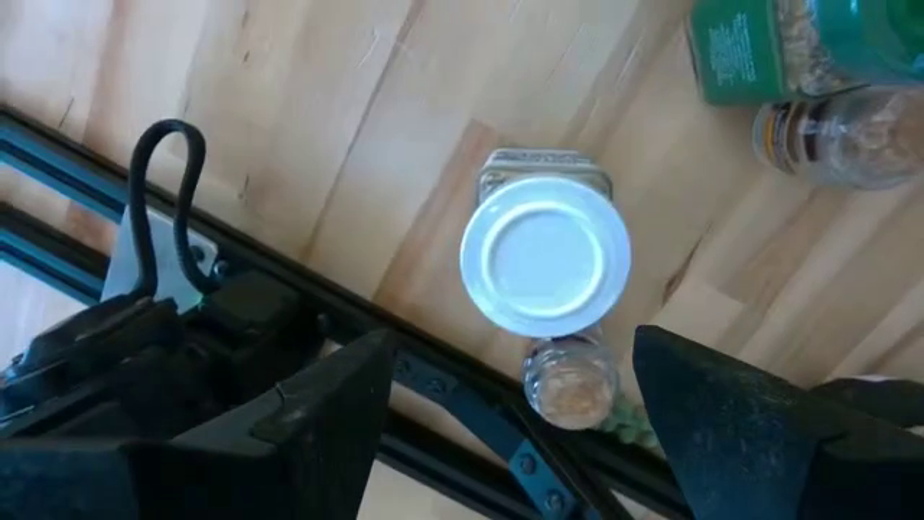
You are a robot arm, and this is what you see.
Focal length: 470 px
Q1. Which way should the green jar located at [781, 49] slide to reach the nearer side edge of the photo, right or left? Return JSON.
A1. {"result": "right"}

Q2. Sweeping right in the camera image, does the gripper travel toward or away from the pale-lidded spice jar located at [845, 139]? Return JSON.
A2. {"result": "toward"}

